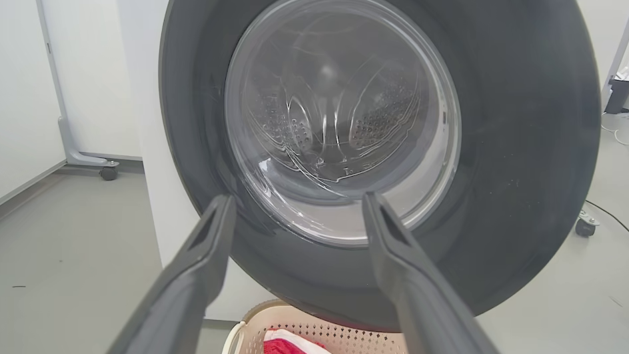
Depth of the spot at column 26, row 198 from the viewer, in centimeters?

Its depth is about 82.0 cm.

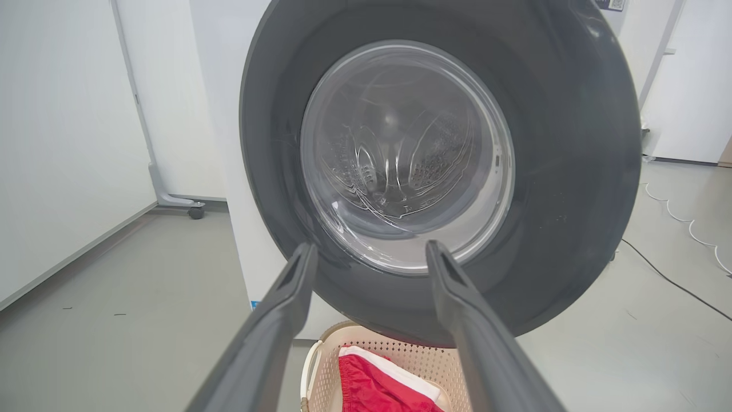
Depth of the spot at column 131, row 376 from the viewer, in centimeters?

Its depth is about 49.2 cm.

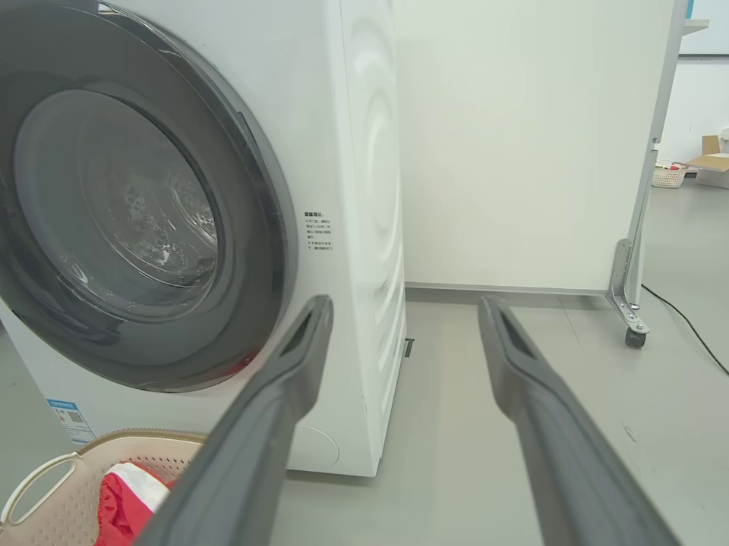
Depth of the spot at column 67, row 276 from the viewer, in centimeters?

Its depth is about 50.7 cm.

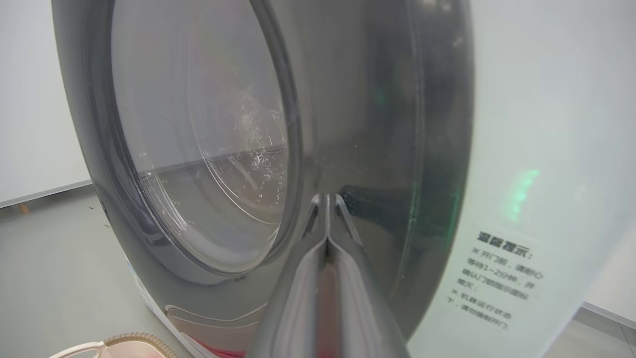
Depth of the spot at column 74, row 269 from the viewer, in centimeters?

Its depth is about 64.5 cm.

